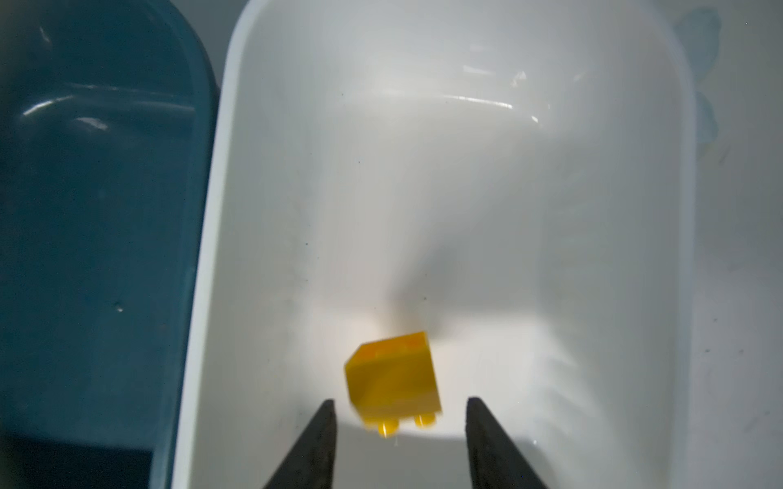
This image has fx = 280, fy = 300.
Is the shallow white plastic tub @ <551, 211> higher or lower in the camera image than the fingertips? higher
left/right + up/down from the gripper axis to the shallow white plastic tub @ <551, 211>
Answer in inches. right by 3.5 inches; up by 1.5 inches
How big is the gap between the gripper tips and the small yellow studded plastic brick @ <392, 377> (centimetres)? ~1.7 centimetres
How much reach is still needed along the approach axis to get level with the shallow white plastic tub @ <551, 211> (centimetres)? ~8.8 centimetres
